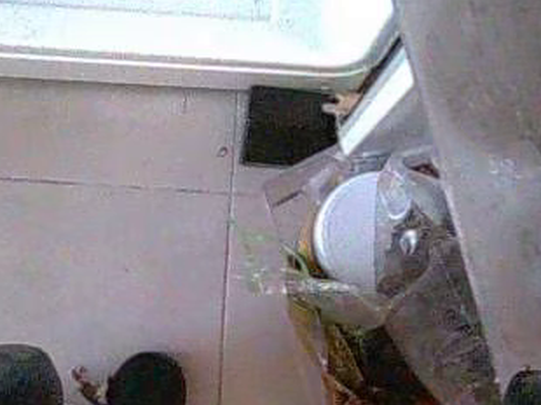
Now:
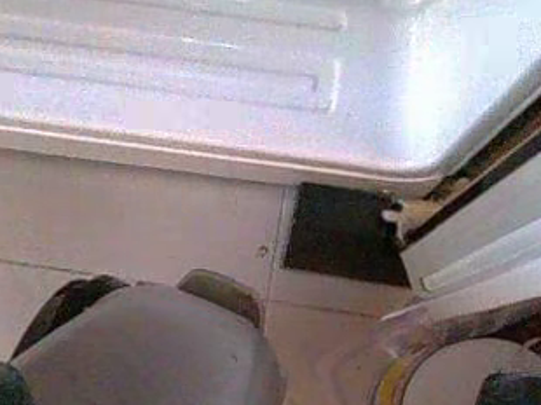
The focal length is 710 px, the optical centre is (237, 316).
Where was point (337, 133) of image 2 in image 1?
[280, 37]
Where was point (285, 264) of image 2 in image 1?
[244, 160]
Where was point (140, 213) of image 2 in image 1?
[113, 126]
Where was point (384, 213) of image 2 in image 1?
[324, 106]
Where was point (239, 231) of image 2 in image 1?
[202, 135]
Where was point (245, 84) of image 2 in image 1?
[198, 0]
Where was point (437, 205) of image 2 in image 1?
[366, 92]
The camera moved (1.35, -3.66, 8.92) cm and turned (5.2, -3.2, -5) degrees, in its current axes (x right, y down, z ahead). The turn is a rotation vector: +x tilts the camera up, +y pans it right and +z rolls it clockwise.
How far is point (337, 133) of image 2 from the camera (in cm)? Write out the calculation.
In image 1: (280, 37)
Lens distortion: small
Without the rotation = (280, 37) rotated by (-5.2, 3.2, 5) degrees = (339, 114)
Shift in y = 114 − 133 = -19 px
Pixels from centre = 114 − 316 = -202 px
Depth = (focal length × move down − pixels from centre × move ahead) / shift = (710 × (-3.66) − (-202) × 8.92) / (-19) = (-2598.6 − (-1801.84)) / (-19) = -796.76 / (-19) = 41.9 cm
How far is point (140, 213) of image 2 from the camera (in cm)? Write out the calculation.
In image 1: (113, 126)
Lens distortion: small
Without the rotation = (113, 126) rotated by (-5.2, 3.2, 5) degrees = (169, 187)
Shift in x = 169 − 140 = 29 px
Pixels from centre = 169 − 237 = -68 px
Depth = (focal length × move right − pixels from centre × move ahead) / shift = (710 × 1.35 − (-68) × 8.92) / 29 = (958.5 − (-606.56)) / 29 = 1565.06 / 29 = 54.0 cm
